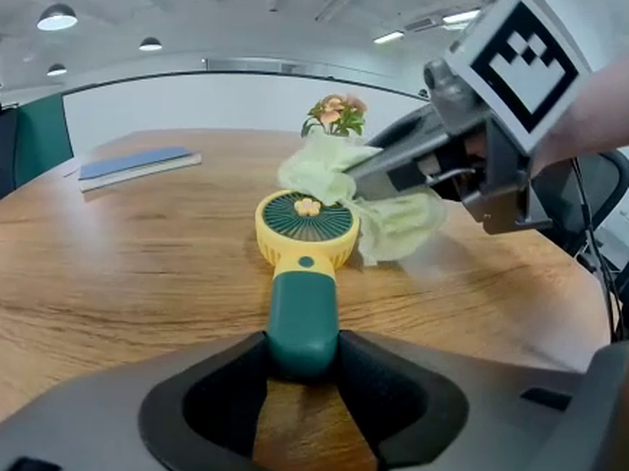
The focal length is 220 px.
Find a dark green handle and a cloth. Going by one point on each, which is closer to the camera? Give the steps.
Dark green handle: at (305, 306), depth ≈ 10.5 cm
Cloth: at (401, 223), depth ≈ 16.7 cm
Depths: 10.5 < 16.7
Closer to the camera: dark green handle
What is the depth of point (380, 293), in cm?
15.6
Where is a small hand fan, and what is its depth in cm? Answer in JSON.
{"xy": [305, 236], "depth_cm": 13.1}
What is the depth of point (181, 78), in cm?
69.0
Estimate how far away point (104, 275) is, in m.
0.136
